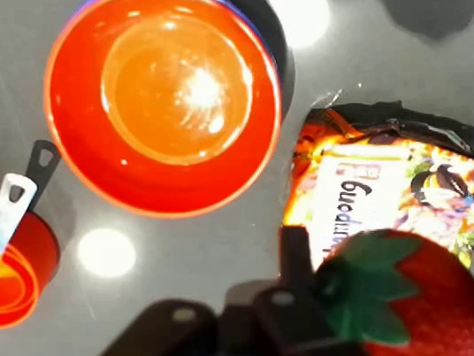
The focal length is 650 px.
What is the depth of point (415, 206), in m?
0.413
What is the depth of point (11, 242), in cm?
45.0
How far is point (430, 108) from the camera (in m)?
0.431
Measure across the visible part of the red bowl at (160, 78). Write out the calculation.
Physical size ≈ 13.9 cm
Opposite edges: (70, 22), (256, 177)
Size in pixels = √((256 - 70)² + (177 - 22)²) = 242 px
